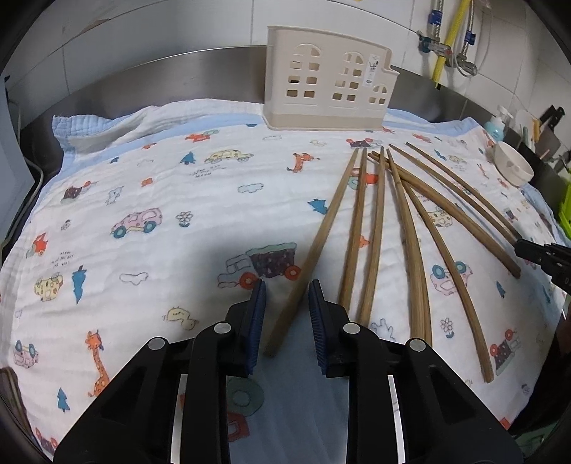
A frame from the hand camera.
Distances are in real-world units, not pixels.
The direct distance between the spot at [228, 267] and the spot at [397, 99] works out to 486 mm.
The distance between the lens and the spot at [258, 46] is 237 mm.
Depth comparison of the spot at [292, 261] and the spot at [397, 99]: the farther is the spot at [397, 99].
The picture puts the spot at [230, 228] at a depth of 154 mm.
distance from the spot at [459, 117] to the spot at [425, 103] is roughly 202 mm
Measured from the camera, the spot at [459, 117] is 457 mm away.
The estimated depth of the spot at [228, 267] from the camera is 134 mm.
